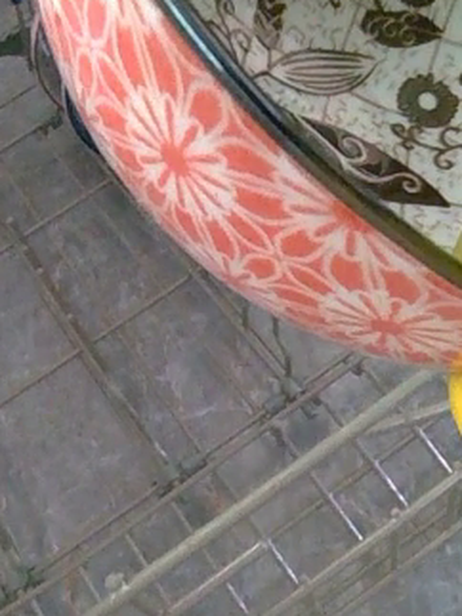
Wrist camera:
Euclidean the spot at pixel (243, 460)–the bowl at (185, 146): 39.2 centimeters.
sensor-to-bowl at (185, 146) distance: 7.2 centimeters.
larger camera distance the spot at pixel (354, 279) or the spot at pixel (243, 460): The spot at pixel (243, 460).
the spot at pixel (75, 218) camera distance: 57.6 centimeters.
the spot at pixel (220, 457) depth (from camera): 45.3 centimeters.
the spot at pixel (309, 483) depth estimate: 43.4 centimeters.
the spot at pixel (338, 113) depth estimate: 13.5 centimeters.
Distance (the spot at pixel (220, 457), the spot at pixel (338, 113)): 34.3 centimeters.
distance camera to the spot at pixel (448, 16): 14.2 centimeters.
